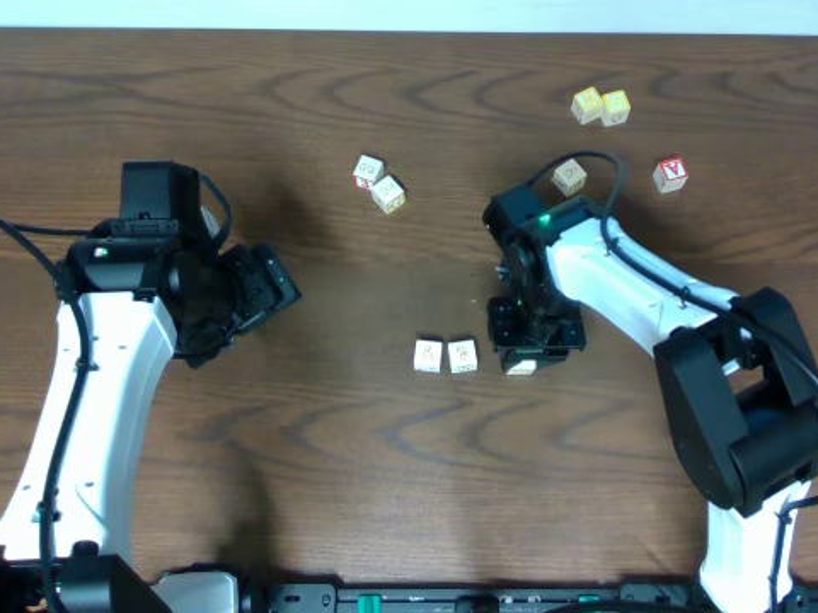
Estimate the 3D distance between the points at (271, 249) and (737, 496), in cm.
45.3
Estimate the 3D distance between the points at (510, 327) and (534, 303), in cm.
6.5
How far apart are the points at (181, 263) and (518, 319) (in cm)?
37.5
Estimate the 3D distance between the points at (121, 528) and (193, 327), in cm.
23.7
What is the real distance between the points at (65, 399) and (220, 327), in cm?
23.3
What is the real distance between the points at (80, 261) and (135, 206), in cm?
8.0
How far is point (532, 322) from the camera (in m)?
0.798
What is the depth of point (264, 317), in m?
0.714
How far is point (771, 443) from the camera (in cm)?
50.9
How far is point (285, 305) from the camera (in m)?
0.716
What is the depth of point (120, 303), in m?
0.506
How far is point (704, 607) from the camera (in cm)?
71.4
